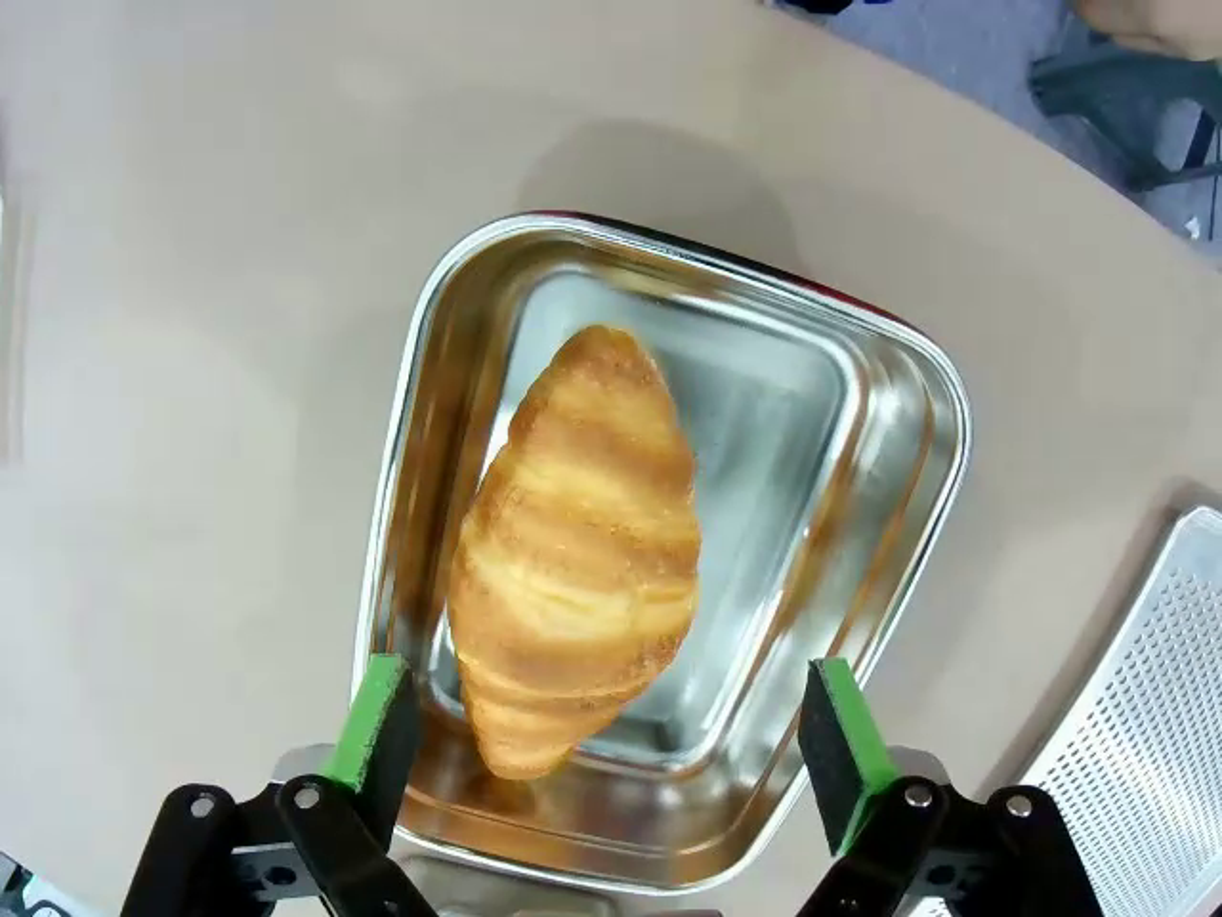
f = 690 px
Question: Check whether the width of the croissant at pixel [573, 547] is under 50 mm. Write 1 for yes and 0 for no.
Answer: 0

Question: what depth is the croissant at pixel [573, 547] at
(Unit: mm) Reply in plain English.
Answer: Somewhere near 167 mm.

